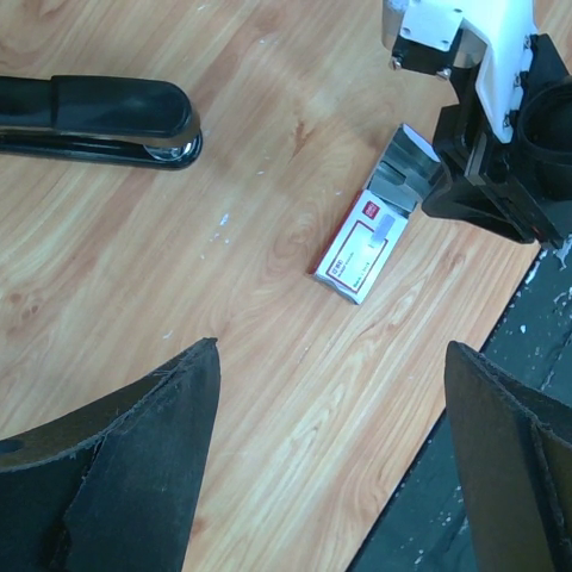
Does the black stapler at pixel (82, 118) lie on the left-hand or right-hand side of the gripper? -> left
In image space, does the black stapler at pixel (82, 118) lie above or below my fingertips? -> above
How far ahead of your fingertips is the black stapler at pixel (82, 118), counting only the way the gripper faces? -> 0.132 m
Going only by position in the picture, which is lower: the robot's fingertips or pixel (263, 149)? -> the robot's fingertips
